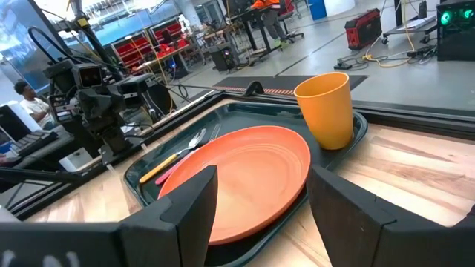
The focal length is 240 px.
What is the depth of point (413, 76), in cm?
229.4
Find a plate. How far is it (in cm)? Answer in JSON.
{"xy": [260, 155], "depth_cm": 43.1}
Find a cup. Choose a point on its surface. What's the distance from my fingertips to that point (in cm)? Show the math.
Where the fingertips would meet: at (263, 175), depth ≈ 10.9 cm
Cup: at (322, 97), depth ≈ 31.8 cm
Ahead = object depth - fingertip depth = 31.8 - 10.9 = 20.9 cm
Right of the fingertips ≈ 9.8 cm
Down from the fingertips ≈ -6.8 cm
Distance = √(ahead² + right² + down²) = √(20.9² + 9.8² + (-6.8)²) = 24.1 cm
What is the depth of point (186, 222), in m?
0.068
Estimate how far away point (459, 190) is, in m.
0.252
